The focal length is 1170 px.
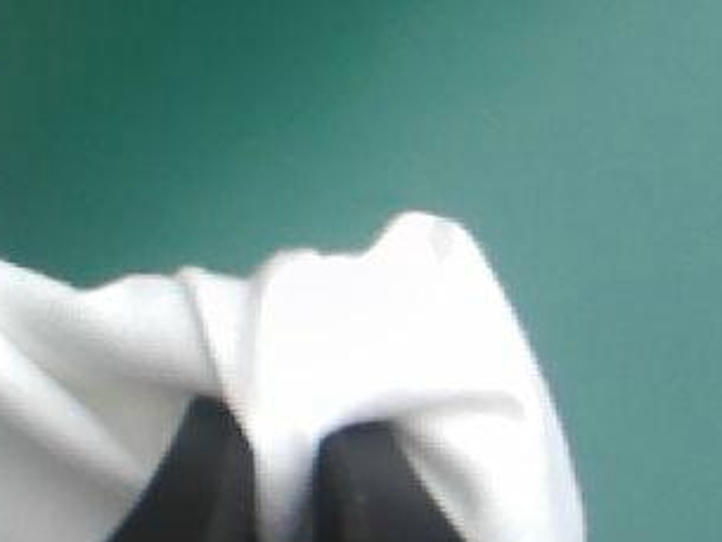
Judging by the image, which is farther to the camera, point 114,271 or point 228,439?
point 114,271

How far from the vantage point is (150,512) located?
94mm

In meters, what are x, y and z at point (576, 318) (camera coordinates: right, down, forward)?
(0.088, 0.019, 0.493)

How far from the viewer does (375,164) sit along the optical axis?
20.26 inches

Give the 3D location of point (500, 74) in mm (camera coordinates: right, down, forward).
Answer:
(65, -92, 547)

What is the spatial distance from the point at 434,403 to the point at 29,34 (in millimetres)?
446

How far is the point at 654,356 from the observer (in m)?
0.49

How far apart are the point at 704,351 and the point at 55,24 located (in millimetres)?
316

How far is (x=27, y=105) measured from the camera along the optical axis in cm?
50.2

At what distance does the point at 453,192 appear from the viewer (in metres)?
0.51

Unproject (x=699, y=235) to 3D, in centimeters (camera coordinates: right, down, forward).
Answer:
(14.6, -1.6, 52.1)

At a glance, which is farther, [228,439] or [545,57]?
[545,57]

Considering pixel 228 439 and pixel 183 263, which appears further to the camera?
pixel 183 263

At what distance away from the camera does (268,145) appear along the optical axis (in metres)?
0.51

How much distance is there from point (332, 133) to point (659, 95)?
0.514 ft

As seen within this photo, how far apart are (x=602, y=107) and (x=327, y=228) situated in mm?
147

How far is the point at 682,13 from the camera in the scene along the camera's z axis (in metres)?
0.58

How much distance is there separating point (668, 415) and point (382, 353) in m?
0.38

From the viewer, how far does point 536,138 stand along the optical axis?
533mm

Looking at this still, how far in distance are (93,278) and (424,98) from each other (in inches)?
6.81

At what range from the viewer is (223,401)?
116mm
